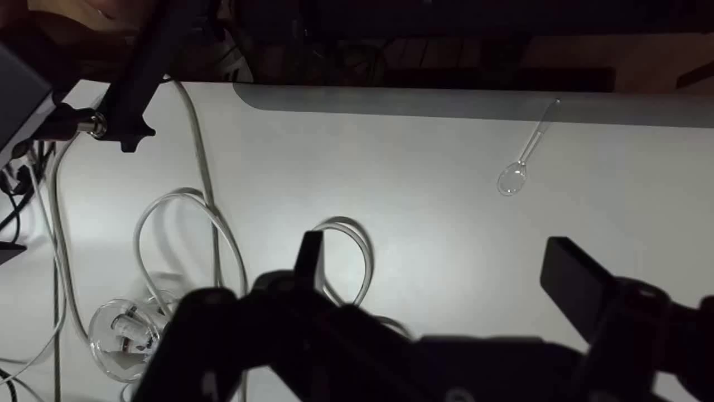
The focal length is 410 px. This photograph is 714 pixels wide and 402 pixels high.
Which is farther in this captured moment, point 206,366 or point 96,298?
point 96,298

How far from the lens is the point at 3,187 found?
67.0cm

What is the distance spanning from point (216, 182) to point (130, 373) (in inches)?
11.98

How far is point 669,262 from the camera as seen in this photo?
1.479ft

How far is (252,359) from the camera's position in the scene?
0.12m

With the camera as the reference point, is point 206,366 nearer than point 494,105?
Yes

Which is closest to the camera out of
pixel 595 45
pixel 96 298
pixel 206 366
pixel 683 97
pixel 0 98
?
pixel 206 366

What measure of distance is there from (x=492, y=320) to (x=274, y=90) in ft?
1.34

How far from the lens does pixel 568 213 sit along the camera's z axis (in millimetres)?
471

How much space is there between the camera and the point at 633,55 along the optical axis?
103.8 cm

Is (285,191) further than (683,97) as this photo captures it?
Yes

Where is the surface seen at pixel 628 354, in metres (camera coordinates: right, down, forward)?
(0.055, 0.031, 0.083)

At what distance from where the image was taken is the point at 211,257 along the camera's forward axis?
59.7 cm

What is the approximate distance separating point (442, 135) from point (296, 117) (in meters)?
0.19

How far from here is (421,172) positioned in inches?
20.00

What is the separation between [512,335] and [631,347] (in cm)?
45.0

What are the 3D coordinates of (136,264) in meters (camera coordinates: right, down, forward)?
(-0.342, 0.095, 0.631)

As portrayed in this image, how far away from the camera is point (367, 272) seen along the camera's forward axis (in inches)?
20.83

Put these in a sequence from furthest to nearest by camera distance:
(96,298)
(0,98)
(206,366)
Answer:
1. (96,298)
2. (0,98)
3. (206,366)

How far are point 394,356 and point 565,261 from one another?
0.09 metres

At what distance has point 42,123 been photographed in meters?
0.25

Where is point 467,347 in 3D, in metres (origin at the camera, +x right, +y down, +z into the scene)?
(0.025, 0.034, 0.095)

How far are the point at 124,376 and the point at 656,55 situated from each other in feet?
4.31
